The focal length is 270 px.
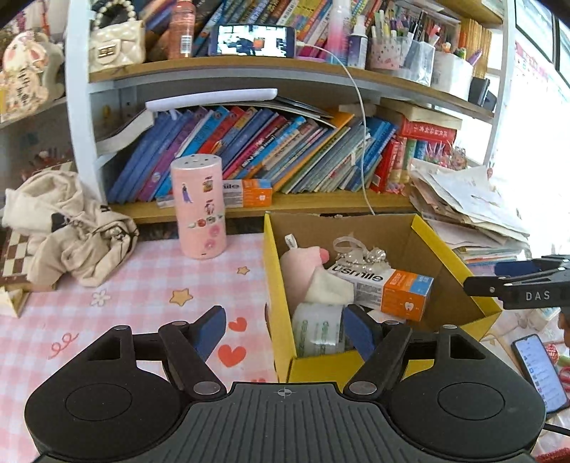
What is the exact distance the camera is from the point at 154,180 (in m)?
0.500

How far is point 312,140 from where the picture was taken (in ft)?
1.763

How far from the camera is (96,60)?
277mm

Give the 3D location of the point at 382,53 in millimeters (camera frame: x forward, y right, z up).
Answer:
(405, 192, 384)

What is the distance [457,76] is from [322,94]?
33.7 cm

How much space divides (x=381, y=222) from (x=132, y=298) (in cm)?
39.6

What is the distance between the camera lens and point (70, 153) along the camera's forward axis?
487 millimetres

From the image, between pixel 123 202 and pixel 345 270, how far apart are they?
0.482 m

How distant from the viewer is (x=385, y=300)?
32.1cm

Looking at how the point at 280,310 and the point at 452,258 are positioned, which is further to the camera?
the point at 452,258

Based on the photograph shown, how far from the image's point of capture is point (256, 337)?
12.84 inches

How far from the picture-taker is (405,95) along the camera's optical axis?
532 millimetres

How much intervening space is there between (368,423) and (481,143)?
2.635ft

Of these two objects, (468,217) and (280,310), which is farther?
(468,217)

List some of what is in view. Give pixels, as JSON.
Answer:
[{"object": "box", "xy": [460, 281]}]

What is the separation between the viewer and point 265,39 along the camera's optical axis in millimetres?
372

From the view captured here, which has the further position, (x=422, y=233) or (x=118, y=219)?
(x=118, y=219)

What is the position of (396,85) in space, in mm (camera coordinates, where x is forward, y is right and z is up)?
(421, 217, 315)
